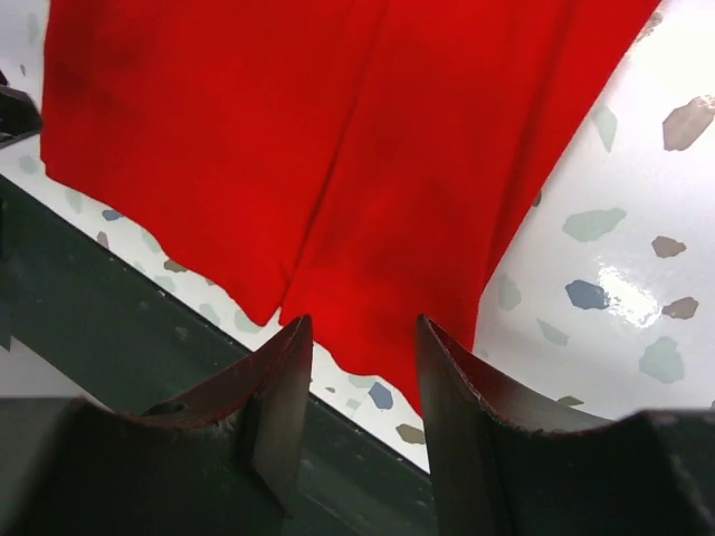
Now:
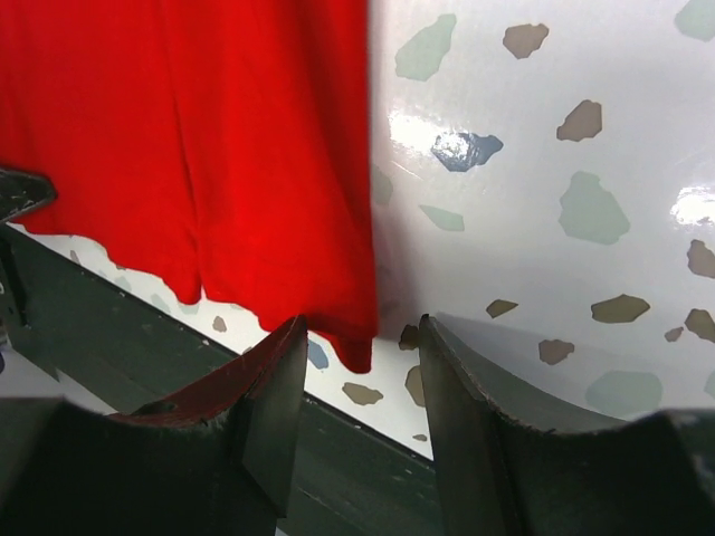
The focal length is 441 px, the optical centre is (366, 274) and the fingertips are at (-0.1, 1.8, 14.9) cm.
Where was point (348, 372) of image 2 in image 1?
[409, 417]
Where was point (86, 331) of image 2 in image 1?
[88, 313]
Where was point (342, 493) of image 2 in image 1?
[358, 507]
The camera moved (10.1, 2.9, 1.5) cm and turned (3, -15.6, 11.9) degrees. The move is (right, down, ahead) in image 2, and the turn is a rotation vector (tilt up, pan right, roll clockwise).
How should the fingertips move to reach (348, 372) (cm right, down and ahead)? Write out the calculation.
In image 1: (409, 417)
Lens distortion: small
Without the rotation = (409, 417) rotated by (-3, 15.6, -11.9) degrees = (573, 429)
Shift in x = 573 - 348 = 225 px
Pixels from centre = 573 - 366 = 207 px
Depth = (focal length * move right - pixels from centre * move ahead) / shift = (441 * 10.1 - 207 * 1.5) / 225 = (4454.1 - 310.5) / 225 = 4143.6 / 225 = 18.4 cm
Right of the camera = (x - centre x) * depth / focal length = (348 - 366) * 18.4 / 441 = -0.8 cm
Down from the camera = (y - centre y) * depth / focal length = (372 - 274) * 18.4 / 441 = 4.1 cm
Offset = (right, down, depth) - fingertips = (-0.8, 4.1, 18.4) - (-0.1, 1.8, 14.9) = (-0.7, 2.3, 3.5) cm
Between the fingers? no
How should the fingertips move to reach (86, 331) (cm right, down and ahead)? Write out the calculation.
In image 1: (88, 313)
Lens distortion: small
Without the rotation = (88, 313) rotated by (-3, 15.6, -11.9) degrees = (246, 370)
Shift in x = 246 - 86 = 160 px
Pixels from centre = 246 - 366 = -120 px
Depth = (focal length * move right - pixels from centre * move ahead) / shift = (441 * 10.1 - (-120) * 1.5) / 160 = (4454.1 - (-180)) / 160 = 4634.1 / 160 = 29.0 cm
Right of the camera: about -18.7 cm
Down from the camera: about 3.7 cm
Offset = (right, down, depth) - fingertips = (-18.7, 3.7, 29.0) - (-0.1, 1.8, 14.9) = (-18.6, 1.9, 14.1) cm
Between the fingers? no
